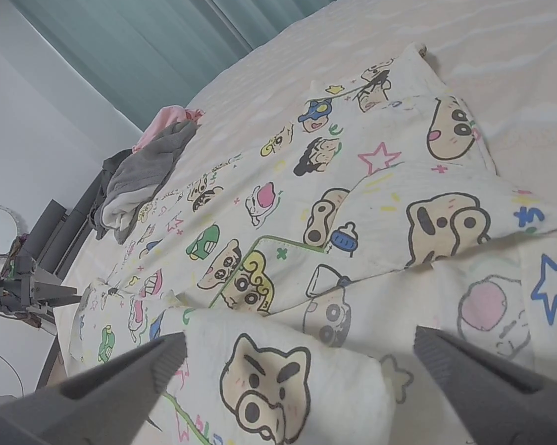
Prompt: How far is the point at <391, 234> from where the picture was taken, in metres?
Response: 0.119 metres

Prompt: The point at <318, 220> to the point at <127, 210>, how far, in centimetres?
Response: 52.1 centimetres

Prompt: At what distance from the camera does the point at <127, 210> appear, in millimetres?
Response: 533 millimetres

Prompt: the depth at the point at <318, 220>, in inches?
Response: 6.4 inches

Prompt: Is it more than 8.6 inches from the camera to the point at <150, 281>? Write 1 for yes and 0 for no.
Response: 1

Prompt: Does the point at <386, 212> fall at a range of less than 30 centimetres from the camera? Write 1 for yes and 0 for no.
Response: 1

